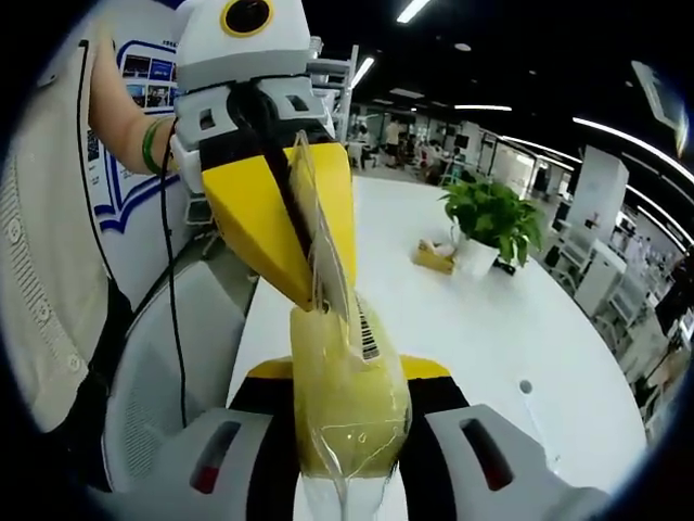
<question>Can you tell how far the surface at <424, 103> is from the camera?
1: 8.8ft
2: 16.0ft</question>
<answer>2</answer>
<question>How far off is the surface at <424, 103> from the surface at <363, 218>?
1: 9.3ft
2: 19.2ft
3: 4.5ft</question>
<answer>2</answer>
<question>The surface at <444, 252> — depth?
1: 2.2ft
2: 14.8ft
3: 4.2ft
4: 7.9ft</question>
<answer>1</answer>
<question>How do the surface at <363, 218> and the surface at <185, 212> compare, which is closer to the camera?
1: the surface at <363, 218>
2: the surface at <185, 212></question>
<answer>1</answer>
<question>Depth estimate for the surface at <447, 236>, please.
1: 3.1ft
2: 9.8ft
3: 1.7ft
4: 5.5ft</question>
<answer>1</answer>
<question>quick q: the surface at <338, 75> farther from cam than the surface at <427, 141>?
1: Yes
2: No</question>
<answer>2</answer>
<question>Taking depth into account, what's the distance between the surface at <447, 236> and the surface at <185, 212>?
1: 6.8ft
2: 4.5ft</question>
<answer>1</answer>
